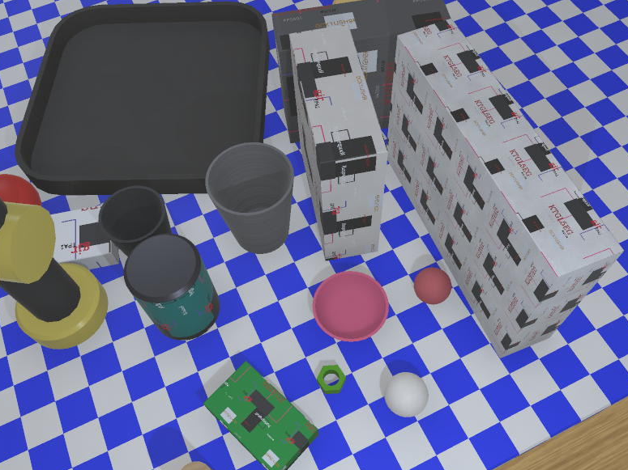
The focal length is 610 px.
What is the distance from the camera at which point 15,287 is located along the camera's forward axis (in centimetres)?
55.8

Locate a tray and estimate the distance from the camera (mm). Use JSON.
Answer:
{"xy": [144, 96], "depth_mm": 825}

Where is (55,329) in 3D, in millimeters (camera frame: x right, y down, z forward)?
(-268, 98, 627)

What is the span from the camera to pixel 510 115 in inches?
21.04

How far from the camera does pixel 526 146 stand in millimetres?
517

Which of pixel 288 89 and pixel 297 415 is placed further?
pixel 288 89

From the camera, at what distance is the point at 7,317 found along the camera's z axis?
26.56 inches

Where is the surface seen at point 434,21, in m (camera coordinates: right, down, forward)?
(0.130, -0.231, 0.653)

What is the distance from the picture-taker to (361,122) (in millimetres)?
549

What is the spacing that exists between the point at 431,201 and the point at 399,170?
0.269 feet

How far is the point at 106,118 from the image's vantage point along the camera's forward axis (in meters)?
0.81

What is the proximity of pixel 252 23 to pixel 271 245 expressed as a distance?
14.86 inches

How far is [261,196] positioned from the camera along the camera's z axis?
0.71 meters

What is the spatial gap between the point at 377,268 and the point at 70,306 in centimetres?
33.1

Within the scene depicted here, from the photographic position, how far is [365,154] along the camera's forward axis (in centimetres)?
53.1

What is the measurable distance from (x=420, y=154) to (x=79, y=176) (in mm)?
404

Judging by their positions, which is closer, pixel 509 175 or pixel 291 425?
pixel 509 175

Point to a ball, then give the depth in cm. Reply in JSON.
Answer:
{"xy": [406, 394], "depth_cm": 57.1}

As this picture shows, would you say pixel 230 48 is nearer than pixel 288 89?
No

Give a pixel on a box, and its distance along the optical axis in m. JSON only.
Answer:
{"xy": [339, 141], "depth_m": 0.539}
